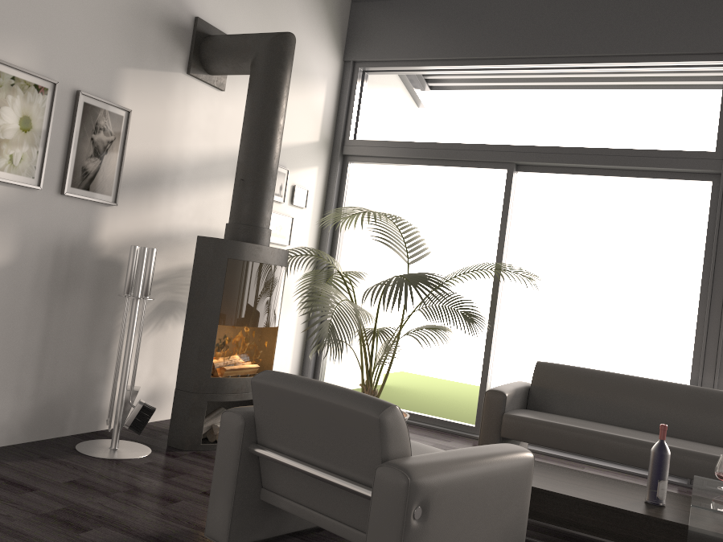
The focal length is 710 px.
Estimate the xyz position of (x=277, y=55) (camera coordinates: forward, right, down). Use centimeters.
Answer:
(443, -53, -135)

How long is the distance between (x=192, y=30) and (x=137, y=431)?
2.56 meters

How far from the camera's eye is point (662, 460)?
3.35 meters

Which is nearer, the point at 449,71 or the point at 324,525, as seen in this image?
the point at 324,525

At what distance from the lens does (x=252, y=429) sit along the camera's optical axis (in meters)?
2.75

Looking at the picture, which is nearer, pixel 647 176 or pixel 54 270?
pixel 54 270

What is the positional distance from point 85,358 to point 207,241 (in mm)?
973

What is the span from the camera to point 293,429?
260 centimetres

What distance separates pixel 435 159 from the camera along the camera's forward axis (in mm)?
6054

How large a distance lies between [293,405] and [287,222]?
3438 millimetres

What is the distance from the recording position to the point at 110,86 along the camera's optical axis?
4.06 metres

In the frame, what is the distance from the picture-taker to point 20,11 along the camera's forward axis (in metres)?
3.49

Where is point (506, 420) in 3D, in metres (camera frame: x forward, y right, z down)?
(4.42, 0.89, 0.92)

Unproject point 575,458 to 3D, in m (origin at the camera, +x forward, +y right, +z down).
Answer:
(5.32, 1.58, 1.38)

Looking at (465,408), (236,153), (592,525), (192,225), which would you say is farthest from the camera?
(465,408)

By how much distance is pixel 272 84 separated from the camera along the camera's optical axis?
442 centimetres

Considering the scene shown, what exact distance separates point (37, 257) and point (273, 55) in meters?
1.86

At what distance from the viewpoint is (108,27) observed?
3991mm

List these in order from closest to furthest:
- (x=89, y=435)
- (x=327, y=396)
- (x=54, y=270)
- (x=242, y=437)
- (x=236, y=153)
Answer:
(x=327, y=396), (x=242, y=437), (x=54, y=270), (x=89, y=435), (x=236, y=153)

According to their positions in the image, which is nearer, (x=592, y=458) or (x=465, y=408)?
(x=592, y=458)

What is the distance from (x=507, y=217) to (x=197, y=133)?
2.54m

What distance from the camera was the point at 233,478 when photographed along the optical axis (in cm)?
272

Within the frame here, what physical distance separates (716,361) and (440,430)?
210cm
